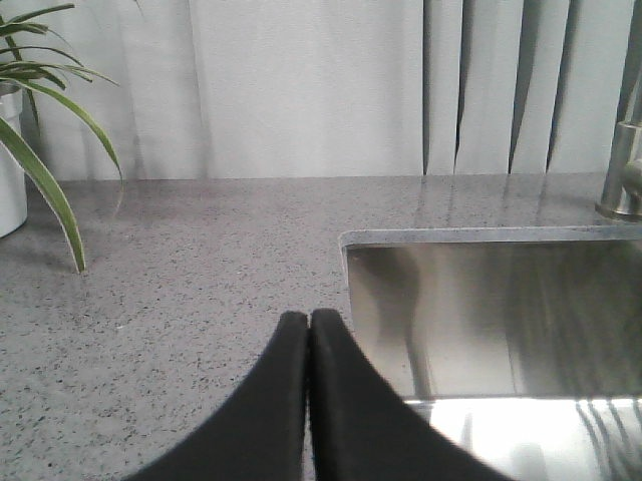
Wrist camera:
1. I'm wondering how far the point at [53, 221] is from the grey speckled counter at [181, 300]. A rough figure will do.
0.24 meters
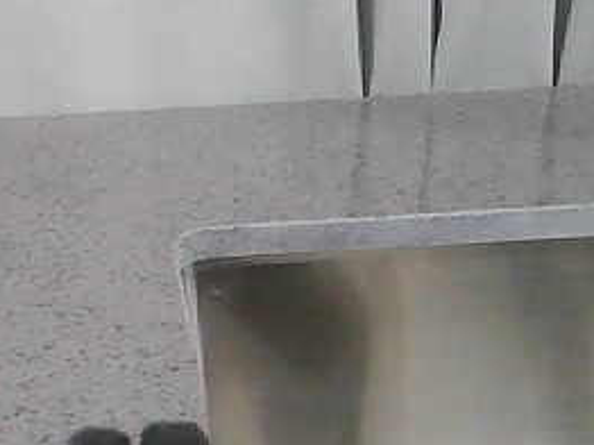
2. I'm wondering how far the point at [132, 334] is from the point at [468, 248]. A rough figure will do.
0.18 meters
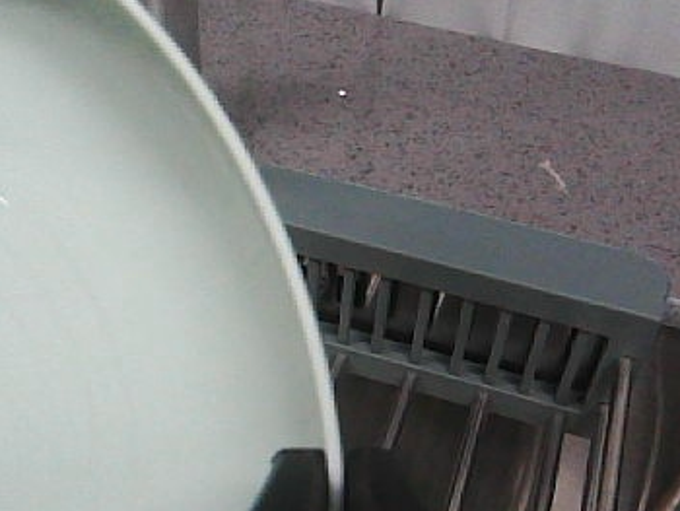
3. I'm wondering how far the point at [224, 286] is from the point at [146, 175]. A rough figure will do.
0.02 meters
